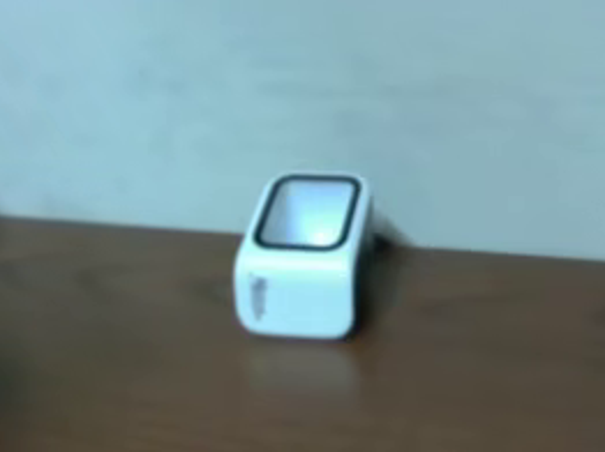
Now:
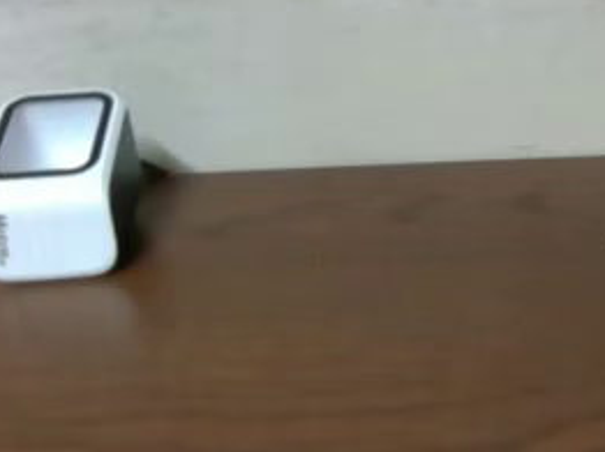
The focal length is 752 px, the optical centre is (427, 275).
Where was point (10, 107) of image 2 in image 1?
[277, 183]
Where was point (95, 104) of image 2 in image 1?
[347, 188]
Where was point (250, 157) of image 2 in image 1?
[465, 238]
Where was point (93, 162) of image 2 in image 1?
[342, 242]
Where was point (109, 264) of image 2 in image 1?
[345, 331]
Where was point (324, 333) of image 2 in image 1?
[529, 428]
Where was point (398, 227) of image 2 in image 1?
[599, 328]
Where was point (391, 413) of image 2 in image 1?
out of view
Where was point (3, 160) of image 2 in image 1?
[269, 231]
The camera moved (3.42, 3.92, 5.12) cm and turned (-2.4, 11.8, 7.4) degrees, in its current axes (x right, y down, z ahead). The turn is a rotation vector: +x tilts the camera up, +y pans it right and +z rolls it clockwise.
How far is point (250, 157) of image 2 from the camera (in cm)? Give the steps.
In image 1: (465, 238)
Lens distortion: small
Without the rotation = (465, 238) rotated by (2.4, -11.8, -7.4) degrees = (302, 211)
Parallax in y = 211 - 157 = 54 px
Pixels from centre = 211 - 275 = -64 px
Depth = (focal length * move down - pixels from centre * move ahead) / parallax = (752 * 3.92 - (-64) * 5.12) / 54 = (2947.84 - (-327.68)) / 54 = 3275.52 / 54 = 60.7 cm
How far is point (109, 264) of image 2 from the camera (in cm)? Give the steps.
In image 1: (345, 331)
Lens distortion: small
Without the rotation = (345, 331) rotated by (2.4, -11.8, -7.4) degrees = (190, 322)
Parallax in x = 190 - 109 = 81 px
Pixels from centre = 190 - 427 = -237 px
Depth = (focal length * move right - pixels from centre * move ahead) / parallax = (752 * 3.42 - (-237) * 5.12) / 81 = (2571.84 - (-1213.44)) / 81 = 3785.28 / 81 = 46.7 cm
